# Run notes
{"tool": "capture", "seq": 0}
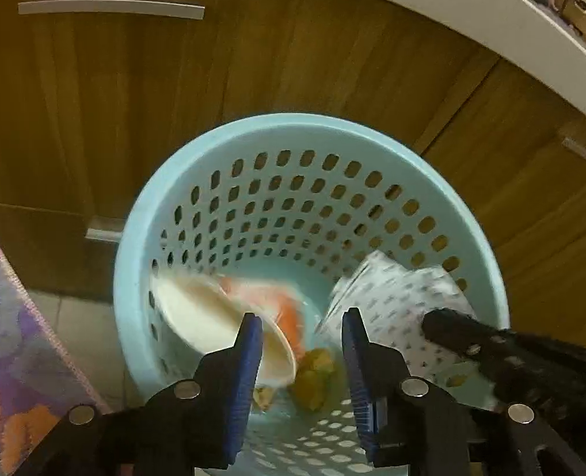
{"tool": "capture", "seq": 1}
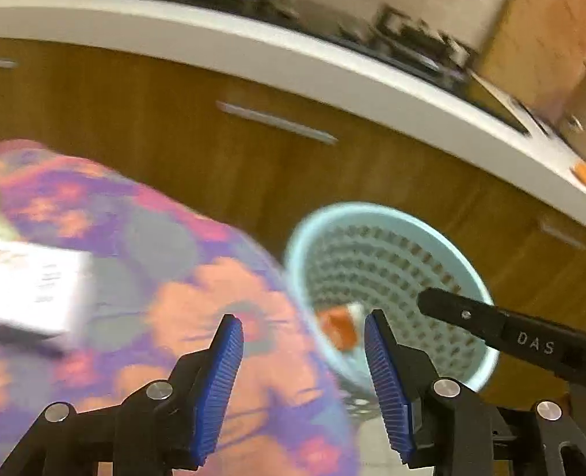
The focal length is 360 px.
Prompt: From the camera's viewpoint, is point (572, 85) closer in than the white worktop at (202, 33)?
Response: No

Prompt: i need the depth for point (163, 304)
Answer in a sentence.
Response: The z-distance from the camera to point (163, 304) is 21.7 cm.

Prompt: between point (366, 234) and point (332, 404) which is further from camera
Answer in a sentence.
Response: Given point (366, 234) and point (332, 404), the farther one from the lens is point (366, 234).

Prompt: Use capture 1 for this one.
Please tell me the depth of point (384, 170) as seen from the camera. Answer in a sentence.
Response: The picture puts point (384, 170) at a depth of 44.8 cm.

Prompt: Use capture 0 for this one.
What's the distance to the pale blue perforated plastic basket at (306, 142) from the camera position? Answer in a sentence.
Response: The range from the camera to the pale blue perforated plastic basket at (306, 142) is 27.3 cm.

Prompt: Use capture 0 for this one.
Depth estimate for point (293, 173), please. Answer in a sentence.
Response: Measured from the camera, point (293, 173) is 30.0 cm away.

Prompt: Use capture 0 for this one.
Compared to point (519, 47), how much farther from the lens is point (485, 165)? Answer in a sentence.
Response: Depth-wise, point (485, 165) exceeds point (519, 47) by 15.3 cm.

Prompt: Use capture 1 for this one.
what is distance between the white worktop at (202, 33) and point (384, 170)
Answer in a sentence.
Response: The real-world distance between the white worktop at (202, 33) and point (384, 170) is approximately 28.3 cm.

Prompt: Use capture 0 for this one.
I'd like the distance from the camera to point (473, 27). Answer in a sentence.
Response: Relative to the camera, point (473, 27) sits at a depth of 19.0 cm.

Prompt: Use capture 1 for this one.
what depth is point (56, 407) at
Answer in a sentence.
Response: The distance from the camera to point (56, 407) is 6.6 cm.

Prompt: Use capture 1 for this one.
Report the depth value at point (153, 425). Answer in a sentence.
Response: Point (153, 425) is at a depth of 6.5 cm.

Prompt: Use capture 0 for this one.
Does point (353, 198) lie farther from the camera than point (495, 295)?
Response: Yes

